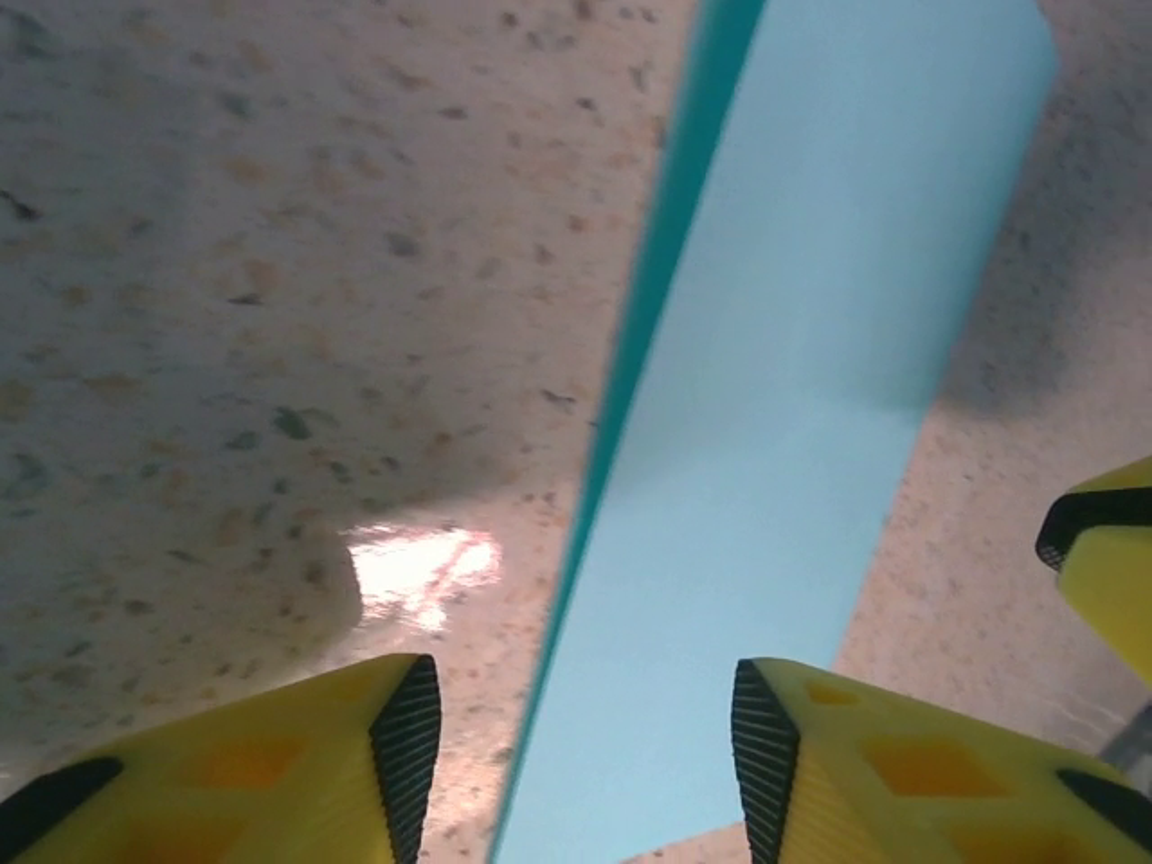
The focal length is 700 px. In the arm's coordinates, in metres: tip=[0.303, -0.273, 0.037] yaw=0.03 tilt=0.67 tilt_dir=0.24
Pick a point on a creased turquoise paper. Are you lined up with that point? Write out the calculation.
Creased turquoise paper: at (877, 126)
Going straight down, the gripper lands at: (485, 598)
Offset right in the picture ≈ 0.090 m
Offset up in the picture ≈ 0.073 m
Picture right, in the arm's axes = (cos(yaw), sin(yaw)) = (cos(0.03), sin(0.03)) = (1.000, 0.030)
Picture up, in the arm's axes = (-sin(yaw), cos(yaw)) = (-0.030, 1.000)
Move = offset right · picture right + offset up · picture up = 0.090 · (1.000, 0.030) + 0.073 · (-0.030, 1.000) = (0.088, 0.076) m
Goal = tip + move = (0.303, -0.273) + (0.088, 0.076) = (0.391, -0.197) m
Length of the move = √(0.088² + 0.076²) = 0.116 m
Lined up (within 0.02 m)? 0.116 ≥ 0.02, so no
